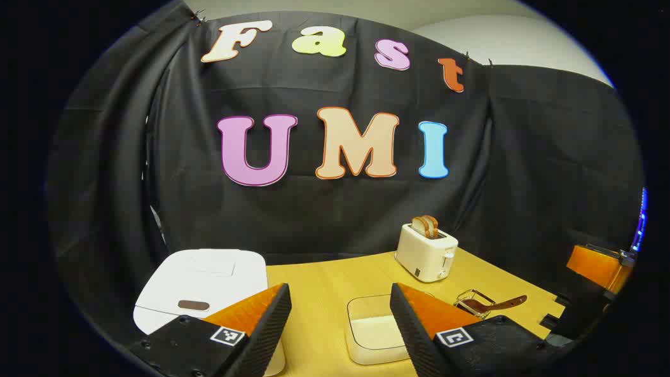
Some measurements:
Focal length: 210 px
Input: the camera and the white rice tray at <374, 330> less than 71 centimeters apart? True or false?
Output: true
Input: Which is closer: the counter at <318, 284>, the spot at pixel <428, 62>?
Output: The counter at <318, 284> is closer to the camera.
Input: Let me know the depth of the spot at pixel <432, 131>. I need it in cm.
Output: Estimated at 76.6 centimeters.
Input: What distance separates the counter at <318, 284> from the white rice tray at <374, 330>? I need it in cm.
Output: roughly 25.4 centimeters
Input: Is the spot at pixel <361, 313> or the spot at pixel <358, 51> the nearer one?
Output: Looks like the spot at pixel <361, 313>.
